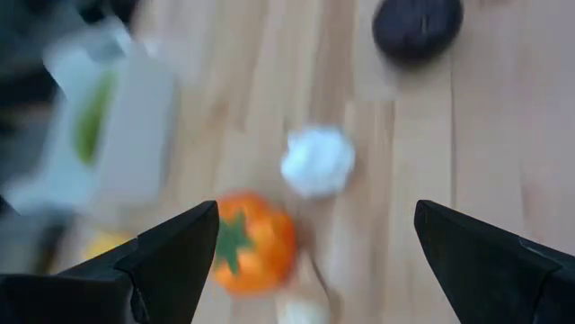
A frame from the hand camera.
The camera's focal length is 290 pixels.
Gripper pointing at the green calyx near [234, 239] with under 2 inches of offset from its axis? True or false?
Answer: False.
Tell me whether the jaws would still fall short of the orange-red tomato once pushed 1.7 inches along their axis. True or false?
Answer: True.
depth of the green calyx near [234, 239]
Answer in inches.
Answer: 8.2 inches.
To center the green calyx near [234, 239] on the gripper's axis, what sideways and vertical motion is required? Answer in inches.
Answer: Left: 2.0 inches, down: 2.6 inches.
